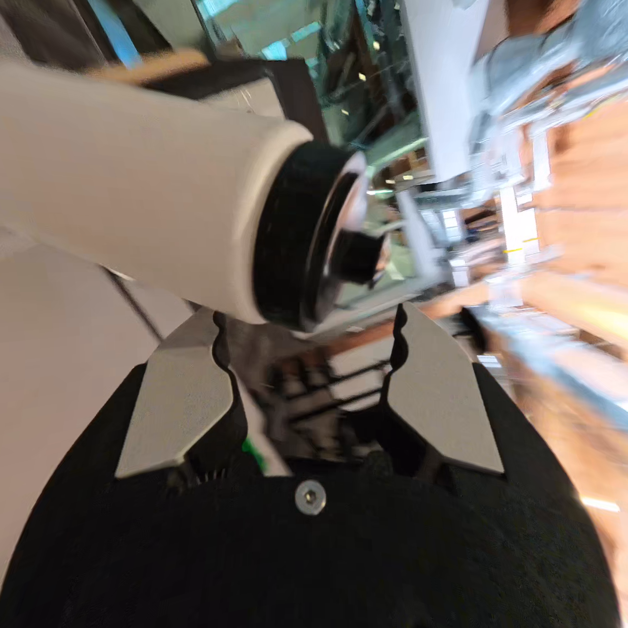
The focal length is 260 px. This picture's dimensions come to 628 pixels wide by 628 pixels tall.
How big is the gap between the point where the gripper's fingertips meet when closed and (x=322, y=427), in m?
3.92

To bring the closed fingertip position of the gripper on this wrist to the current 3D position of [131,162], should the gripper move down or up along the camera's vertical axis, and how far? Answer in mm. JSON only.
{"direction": "up", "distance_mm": 36}

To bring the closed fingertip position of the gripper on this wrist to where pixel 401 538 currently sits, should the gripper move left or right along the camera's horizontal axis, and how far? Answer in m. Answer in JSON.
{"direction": "right", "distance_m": 0.016}

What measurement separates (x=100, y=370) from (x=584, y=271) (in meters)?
3.47

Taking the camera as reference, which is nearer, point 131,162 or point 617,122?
point 131,162

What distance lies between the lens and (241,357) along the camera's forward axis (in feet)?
8.17

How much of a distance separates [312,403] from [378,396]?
1.16 m

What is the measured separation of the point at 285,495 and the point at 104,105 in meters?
0.12

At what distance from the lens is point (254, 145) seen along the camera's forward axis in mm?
72

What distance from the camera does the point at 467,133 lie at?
243.1 centimetres

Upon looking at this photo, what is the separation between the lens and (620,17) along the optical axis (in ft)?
4.11

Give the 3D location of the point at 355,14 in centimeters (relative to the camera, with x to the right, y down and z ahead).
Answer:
(63.0, -452.1, 397.8)

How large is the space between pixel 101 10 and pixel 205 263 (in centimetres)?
407.8

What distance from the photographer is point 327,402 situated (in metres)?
3.74

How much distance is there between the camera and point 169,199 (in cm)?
7.3

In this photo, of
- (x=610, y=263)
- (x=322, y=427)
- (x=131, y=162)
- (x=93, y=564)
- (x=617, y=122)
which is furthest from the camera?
(x=322, y=427)

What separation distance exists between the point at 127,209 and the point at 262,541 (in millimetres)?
89

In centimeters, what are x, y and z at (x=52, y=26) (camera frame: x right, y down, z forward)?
(-171.6, -188.2, 172.7)

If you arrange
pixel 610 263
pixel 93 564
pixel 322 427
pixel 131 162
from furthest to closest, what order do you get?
pixel 322 427 → pixel 610 263 → pixel 131 162 → pixel 93 564

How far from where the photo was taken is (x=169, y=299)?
0.65m

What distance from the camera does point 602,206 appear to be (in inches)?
89.05

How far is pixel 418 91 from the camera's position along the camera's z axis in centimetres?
232.9

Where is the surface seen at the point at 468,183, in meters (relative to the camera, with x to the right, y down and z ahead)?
(1.468, -1.238, 2.497)

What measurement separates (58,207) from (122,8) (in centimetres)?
495.4

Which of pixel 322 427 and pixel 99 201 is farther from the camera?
pixel 322 427

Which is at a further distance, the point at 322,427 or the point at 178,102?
the point at 322,427

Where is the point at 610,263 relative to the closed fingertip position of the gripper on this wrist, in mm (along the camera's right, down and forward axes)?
(2683, -448, 2241)
